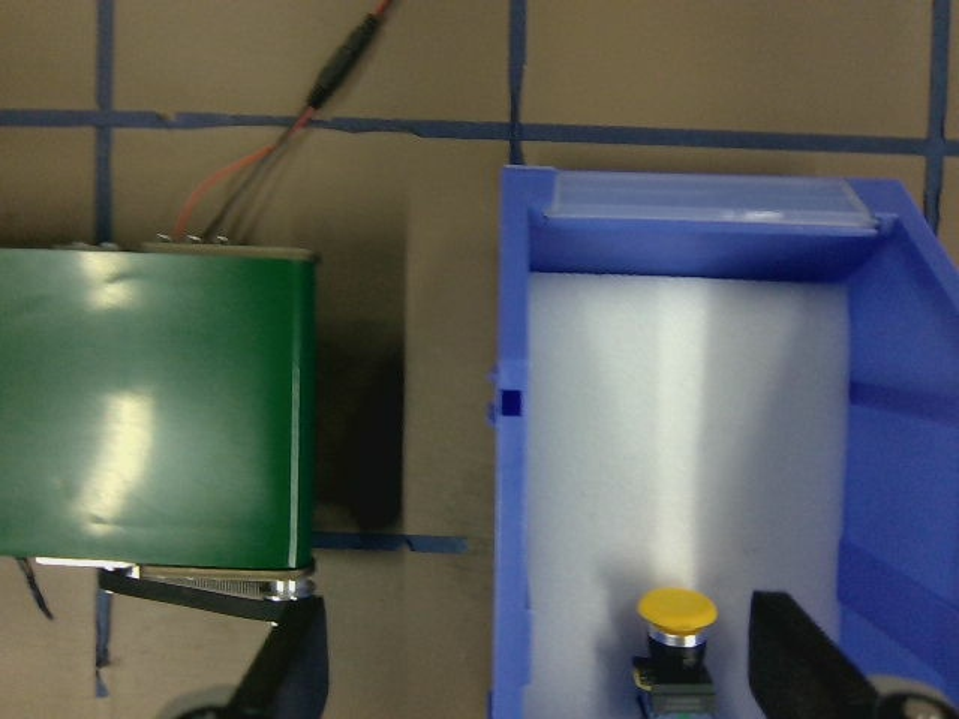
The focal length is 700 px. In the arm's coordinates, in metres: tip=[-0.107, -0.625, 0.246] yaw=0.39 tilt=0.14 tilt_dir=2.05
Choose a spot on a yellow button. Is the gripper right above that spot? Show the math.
Yellow button: at (675, 610)
Going straight down, the gripper lands at: (518, 517)
Error right in the picture ≈ 0.080 m
Error up in the picture ≈ -0.068 m
Picture right, in the arm's axes = (cos(yaw), sin(yaw)) = (cos(0.39), sin(0.39)) = (0.925, 0.380)
Picture up, in the arm's axes = (-sin(yaw), cos(yaw)) = (-0.380, 0.925)
Move = error right × picture right + error up × picture up = 0.080 × (0.925, 0.380) + (-0.068) × (-0.380, 0.925) = (0.100, -0.033) m
Target = tip + move = (-0.107, -0.625) + (0.100, -0.033) = (-0.007, -0.658) m
Length of the move = √(0.100² + (-0.033)²) = 0.105 m
Lined up (within 0.02 m)? 0.105 ≥ 0.02, so no
